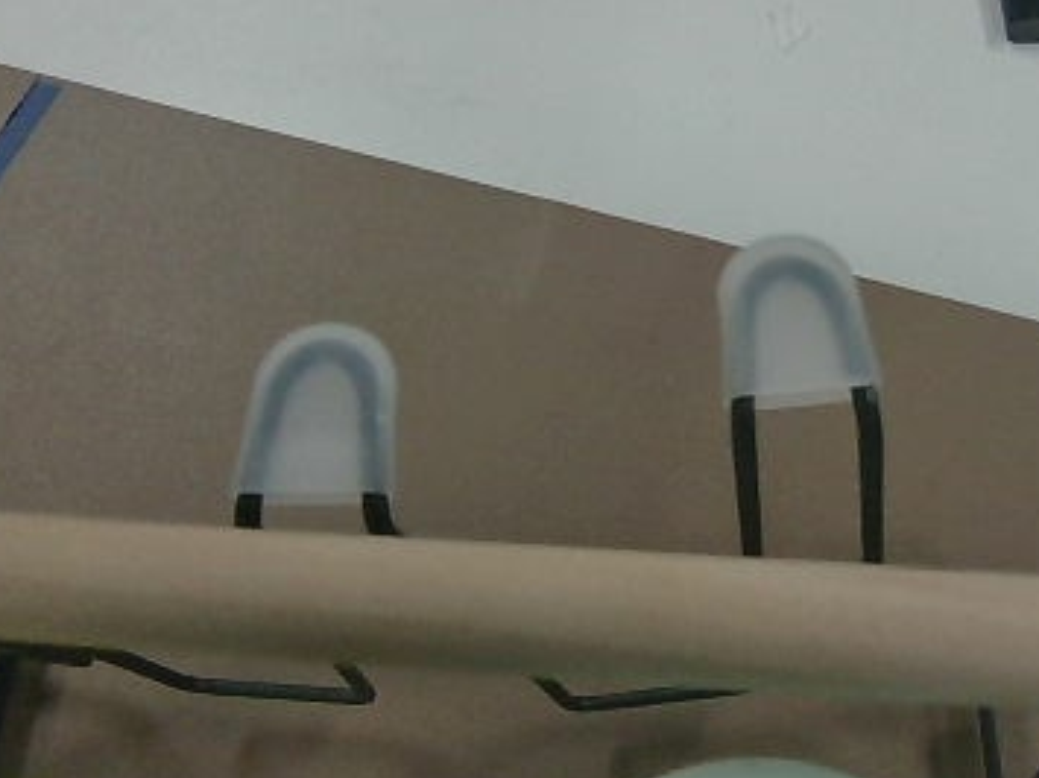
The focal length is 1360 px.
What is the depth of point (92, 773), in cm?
31.0
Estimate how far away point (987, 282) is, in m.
0.487
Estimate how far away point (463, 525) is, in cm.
33.8
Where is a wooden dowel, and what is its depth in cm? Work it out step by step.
Location: (607, 615)
Opposite edges: (464, 666), (471, 546)
Apparent span = √((471 - 464)² + (666 - 546)²) = 120 px
Real span ≈ 1.3 cm
Depth = focal length · real span / apparent span = 1360 · 1.3 / 120 = 14.7 cm
